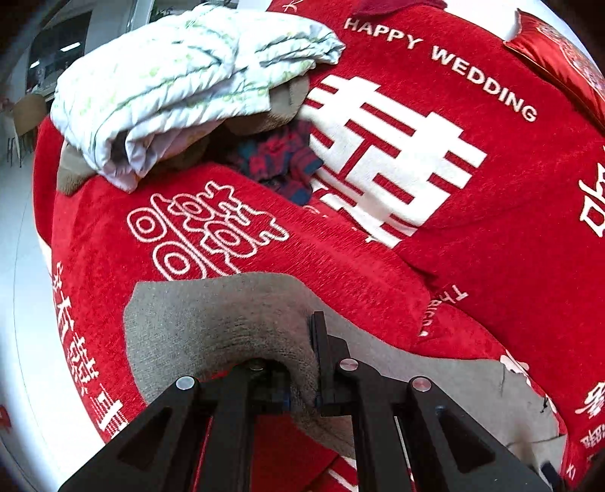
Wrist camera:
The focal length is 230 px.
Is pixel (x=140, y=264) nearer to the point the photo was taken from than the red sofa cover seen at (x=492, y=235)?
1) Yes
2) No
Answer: 1)
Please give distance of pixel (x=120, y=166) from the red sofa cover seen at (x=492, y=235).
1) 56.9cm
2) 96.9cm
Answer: 1)
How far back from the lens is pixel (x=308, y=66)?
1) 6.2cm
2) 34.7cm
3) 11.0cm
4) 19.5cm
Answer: 2)
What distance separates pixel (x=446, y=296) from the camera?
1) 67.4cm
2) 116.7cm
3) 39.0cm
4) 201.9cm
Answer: 3)
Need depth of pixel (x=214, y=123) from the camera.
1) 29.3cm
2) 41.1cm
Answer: 1)
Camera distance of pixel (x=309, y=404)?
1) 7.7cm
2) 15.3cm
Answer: 1)
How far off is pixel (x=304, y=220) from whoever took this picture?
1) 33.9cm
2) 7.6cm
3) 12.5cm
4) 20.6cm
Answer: 1)
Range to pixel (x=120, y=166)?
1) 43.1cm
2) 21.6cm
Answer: 2)
